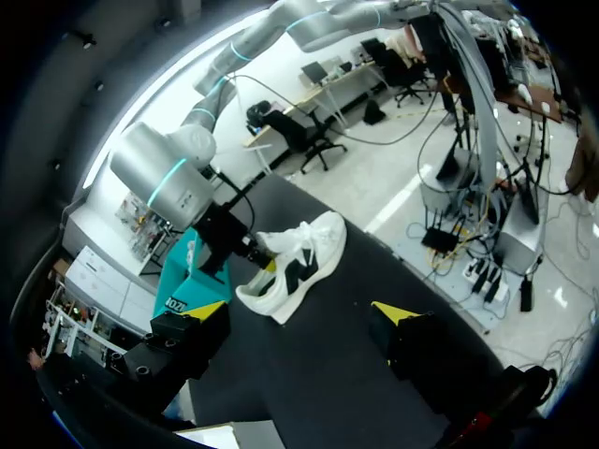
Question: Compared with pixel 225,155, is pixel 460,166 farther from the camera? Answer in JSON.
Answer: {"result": false}

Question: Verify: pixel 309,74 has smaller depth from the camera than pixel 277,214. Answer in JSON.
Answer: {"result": false}

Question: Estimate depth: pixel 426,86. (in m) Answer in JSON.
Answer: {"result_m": 2.24}

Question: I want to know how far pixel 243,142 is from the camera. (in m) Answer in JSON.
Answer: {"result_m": 2.89}

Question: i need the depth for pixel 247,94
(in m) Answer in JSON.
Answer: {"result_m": 2.58}

